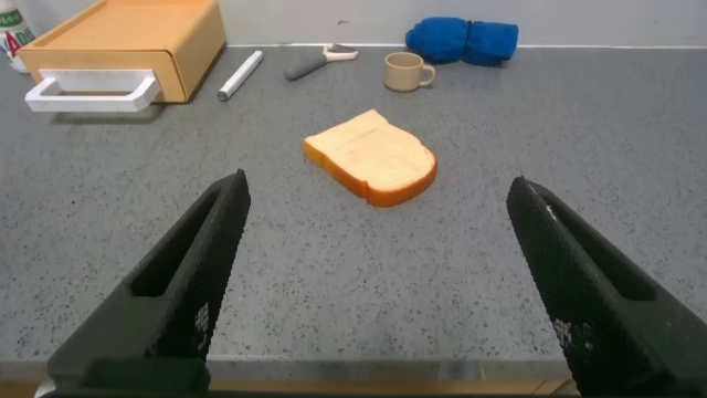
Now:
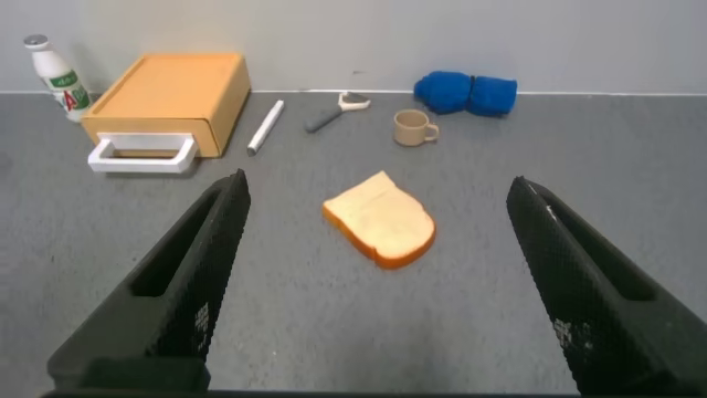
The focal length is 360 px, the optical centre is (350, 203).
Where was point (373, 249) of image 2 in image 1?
[364, 182]
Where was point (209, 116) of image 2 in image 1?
[172, 49]
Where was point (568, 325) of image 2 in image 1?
on the gripper
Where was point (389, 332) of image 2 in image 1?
[385, 272]
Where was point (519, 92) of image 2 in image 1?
[519, 44]
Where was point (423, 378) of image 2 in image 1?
[430, 323]
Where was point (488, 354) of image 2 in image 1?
[509, 294]
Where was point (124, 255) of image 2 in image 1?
[61, 199]
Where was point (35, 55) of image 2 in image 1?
out of view
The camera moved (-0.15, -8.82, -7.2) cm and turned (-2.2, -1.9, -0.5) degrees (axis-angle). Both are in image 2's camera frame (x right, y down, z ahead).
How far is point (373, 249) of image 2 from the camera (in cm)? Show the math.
Match in image 1: (364, 182)
Lens distortion: small
With the camera's turn undone = (364, 182) rotated by (2.2, 1.9, 0.5) degrees = (376, 168)
Shift in y = 168 - 249 = -81 px
Pixels from centre = 168 - 203 = -35 px
Depth = (focal length × move down - pixels from centre × move ahead) / shift = (360 × (-8.82) - (-35) × (-7.2)) / (-81) = (-3175.2 - 252) / (-81) = -3427.2 / (-81) = 42.3 cm
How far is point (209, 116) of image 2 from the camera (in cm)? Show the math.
Match in image 1: (172, 49)
Lens distortion: small
With the camera's turn undone = (172, 49) rotated by (2.2, 1.9, 0.5) degrees = (185, 33)
Shift in y = 33 - 116 = -83 px
Pixels from centre = 33 - 203 = -170 px
Depth = (focal length × move down - pixels from centre × move ahead) / shift = (360 × (-8.82) - (-170) × (-7.2)) / (-83) = (-3175.2 - 1224) / (-83) = -4399.2 / (-83) = 53.0 cm
